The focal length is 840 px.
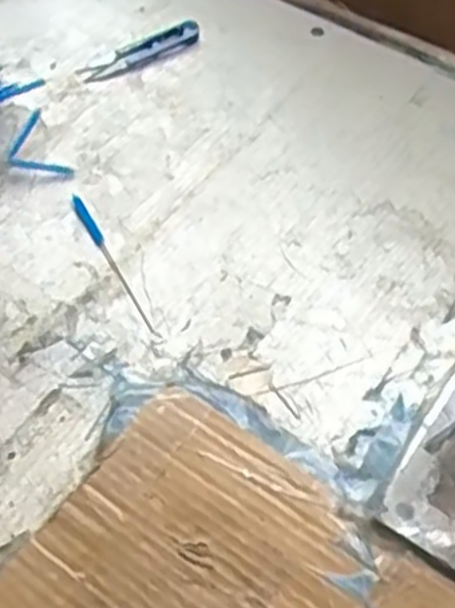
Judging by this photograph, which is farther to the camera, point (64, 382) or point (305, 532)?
point (64, 382)

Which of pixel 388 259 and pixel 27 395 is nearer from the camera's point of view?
pixel 27 395

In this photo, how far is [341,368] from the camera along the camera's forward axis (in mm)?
492

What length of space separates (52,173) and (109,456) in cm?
22.1

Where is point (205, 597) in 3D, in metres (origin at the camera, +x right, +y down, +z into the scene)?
(-0.011, 0.142, 0.406)

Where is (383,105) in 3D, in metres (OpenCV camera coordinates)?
(0.118, -0.151, 0.638)

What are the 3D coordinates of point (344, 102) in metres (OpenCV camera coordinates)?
(0.089, -0.153, 0.638)

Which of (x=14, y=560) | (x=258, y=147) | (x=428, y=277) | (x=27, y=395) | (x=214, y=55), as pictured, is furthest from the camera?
(x=214, y=55)

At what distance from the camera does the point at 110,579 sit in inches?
16.15

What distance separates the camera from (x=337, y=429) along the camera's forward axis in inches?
18.40

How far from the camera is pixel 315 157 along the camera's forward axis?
600 millimetres

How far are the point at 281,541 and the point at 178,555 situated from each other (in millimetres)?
52

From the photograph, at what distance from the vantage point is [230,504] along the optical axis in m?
0.433

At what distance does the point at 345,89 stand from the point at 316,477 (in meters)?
0.331

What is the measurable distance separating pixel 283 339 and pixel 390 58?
296mm

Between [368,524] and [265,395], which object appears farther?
[265,395]

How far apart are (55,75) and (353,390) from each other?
1.155 feet

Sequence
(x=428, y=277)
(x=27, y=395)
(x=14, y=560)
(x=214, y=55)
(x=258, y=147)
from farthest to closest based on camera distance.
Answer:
(x=214, y=55) → (x=258, y=147) → (x=428, y=277) → (x=27, y=395) → (x=14, y=560)

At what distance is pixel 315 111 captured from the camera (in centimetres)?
63.2

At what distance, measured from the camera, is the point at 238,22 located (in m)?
0.698

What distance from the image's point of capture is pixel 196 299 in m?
0.517

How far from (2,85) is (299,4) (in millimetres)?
276

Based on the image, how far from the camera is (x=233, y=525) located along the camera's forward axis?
427 mm
